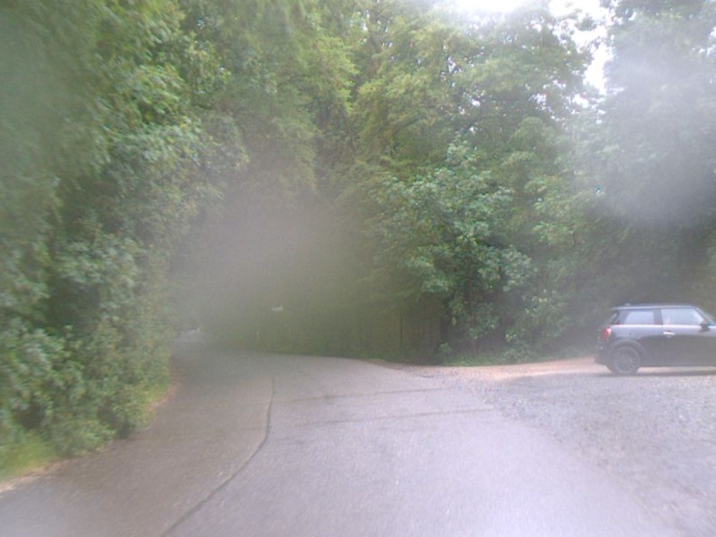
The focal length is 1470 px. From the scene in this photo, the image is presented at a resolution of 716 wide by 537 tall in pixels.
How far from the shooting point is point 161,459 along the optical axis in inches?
674

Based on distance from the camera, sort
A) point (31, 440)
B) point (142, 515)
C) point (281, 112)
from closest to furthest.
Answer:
1. point (142, 515)
2. point (31, 440)
3. point (281, 112)

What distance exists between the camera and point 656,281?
145ft

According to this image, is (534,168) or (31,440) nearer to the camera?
(31,440)

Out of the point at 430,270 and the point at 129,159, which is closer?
the point at 129,159

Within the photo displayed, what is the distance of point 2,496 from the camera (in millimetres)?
14589

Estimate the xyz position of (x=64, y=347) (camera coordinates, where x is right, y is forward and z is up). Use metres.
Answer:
(-2.98, 15.48, -0.78)

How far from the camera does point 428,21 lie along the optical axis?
47.9m

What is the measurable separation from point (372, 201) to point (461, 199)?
651 cm

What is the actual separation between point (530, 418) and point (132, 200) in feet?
20.0

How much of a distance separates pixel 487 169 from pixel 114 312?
29.7 meters

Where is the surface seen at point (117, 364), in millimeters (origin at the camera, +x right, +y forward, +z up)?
(-2963, 18709, -1130)

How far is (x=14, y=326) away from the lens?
16704 mm

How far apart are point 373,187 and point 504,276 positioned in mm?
4972

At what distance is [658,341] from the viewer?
98.2ft

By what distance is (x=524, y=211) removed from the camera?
43.7 m

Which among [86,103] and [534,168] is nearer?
[86,103]

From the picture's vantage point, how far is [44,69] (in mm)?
15447

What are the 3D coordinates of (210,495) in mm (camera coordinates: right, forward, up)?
(-1283, 13129, -1903)

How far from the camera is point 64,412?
17.9 m

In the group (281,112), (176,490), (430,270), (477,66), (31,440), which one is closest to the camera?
(176,490)

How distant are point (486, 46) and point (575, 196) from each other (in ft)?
27.7

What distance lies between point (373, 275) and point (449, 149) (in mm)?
4560
